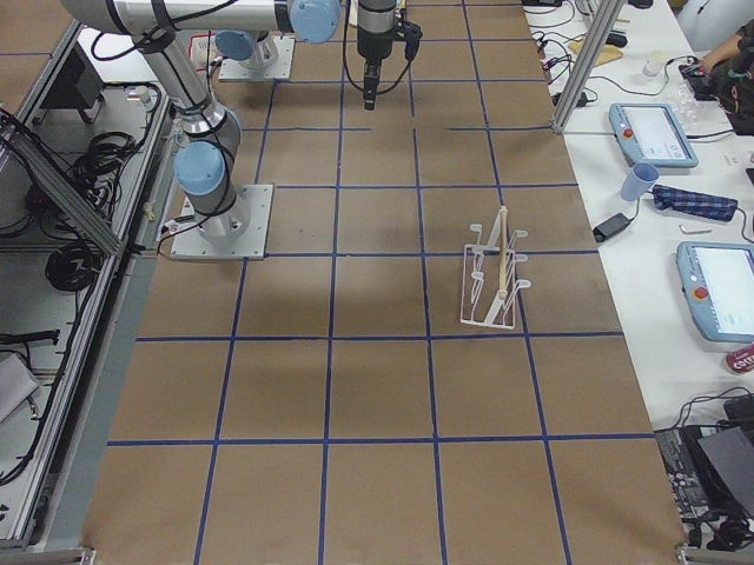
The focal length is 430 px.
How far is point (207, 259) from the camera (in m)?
1.173
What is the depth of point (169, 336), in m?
1.064
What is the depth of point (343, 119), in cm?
144.2
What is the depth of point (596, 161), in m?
1.447
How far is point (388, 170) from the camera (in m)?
1.333
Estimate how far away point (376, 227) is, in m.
1.224
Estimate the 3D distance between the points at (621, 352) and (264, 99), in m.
1.330
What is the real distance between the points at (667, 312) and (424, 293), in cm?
66.7
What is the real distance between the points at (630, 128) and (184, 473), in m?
1.639
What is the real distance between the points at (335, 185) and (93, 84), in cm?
184.5
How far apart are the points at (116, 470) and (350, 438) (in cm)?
49.7
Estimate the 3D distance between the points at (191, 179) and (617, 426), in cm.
111.3
